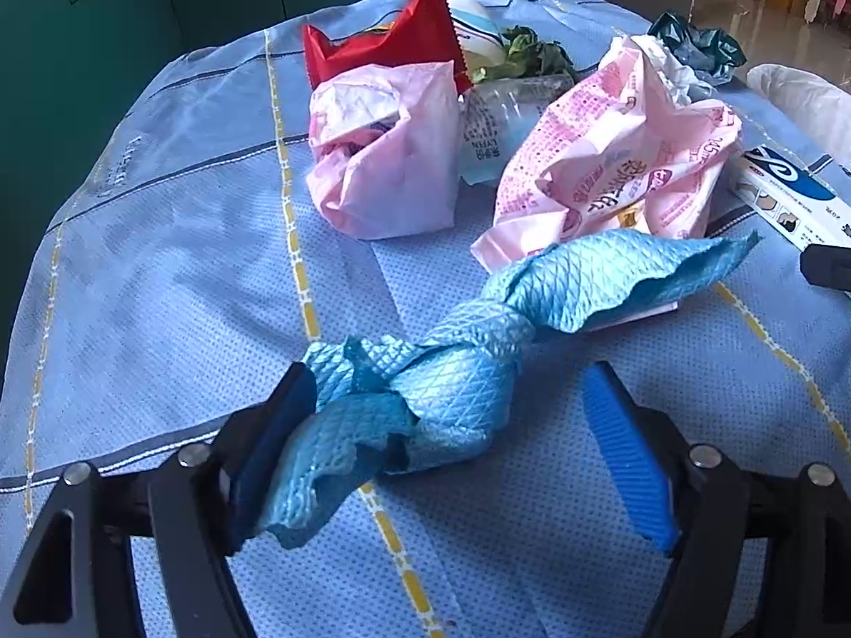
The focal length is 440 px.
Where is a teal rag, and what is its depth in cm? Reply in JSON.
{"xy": [400, 407], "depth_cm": 10.5}
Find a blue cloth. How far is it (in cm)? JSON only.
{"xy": [162, 313], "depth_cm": 16.1}
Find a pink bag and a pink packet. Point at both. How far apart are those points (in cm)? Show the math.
Pink bag: pixel (384, 136), depth ≈ 15.2 cm
Pink packet: pixel (614, 155), depth ≈ 14.7 cm
Gap across the image ≈ 8.3 cm
Depth gap = 15.2 − 14.7 = 0.5 cm
Distance = √(gap across the image² + depth gap²) = √(8.3² + 0.5²) = 8.3 cm
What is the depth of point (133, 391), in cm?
13.6
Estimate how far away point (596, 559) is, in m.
0.10
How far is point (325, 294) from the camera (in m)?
0.17
